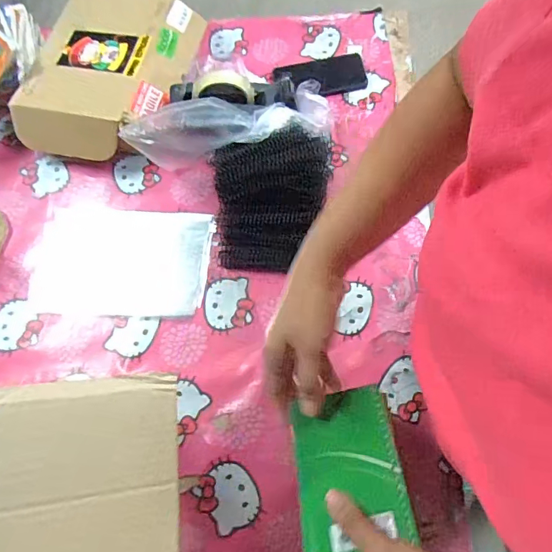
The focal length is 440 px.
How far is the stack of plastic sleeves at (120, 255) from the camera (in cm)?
70.9
